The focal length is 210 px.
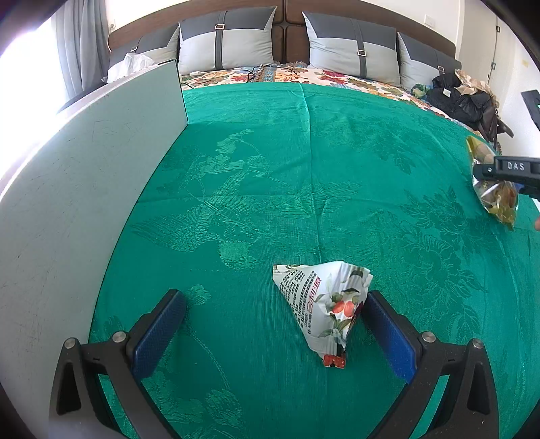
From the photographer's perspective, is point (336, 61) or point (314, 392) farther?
point (336, 61)

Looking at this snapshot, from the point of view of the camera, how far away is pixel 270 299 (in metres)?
0.11

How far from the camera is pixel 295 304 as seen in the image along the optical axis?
0.10 m

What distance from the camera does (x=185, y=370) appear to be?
0.09 metres

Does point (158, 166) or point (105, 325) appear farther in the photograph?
point (158, 166)

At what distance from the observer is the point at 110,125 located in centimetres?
10.8

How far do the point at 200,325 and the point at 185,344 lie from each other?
0.01 meters

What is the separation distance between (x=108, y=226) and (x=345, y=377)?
0.19m

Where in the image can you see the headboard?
[290, 37]

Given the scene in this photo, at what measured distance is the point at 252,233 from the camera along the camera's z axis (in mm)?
140

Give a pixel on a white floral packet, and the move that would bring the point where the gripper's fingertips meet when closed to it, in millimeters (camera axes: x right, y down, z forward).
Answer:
[324, 304], offset (23, -3, -46)

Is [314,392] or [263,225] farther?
[263,225]

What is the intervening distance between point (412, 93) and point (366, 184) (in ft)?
3.82

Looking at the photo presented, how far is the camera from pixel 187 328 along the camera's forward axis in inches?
4.02

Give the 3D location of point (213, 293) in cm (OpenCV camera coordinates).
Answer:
(-3.5, 3.6, 11.5)

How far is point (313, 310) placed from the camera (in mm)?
87

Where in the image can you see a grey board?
[84,176]

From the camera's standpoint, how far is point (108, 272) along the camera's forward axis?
0.391 feet

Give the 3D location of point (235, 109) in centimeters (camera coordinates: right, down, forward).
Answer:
(-5.6, -18.4, 27.1)

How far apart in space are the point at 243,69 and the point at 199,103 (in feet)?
2.50
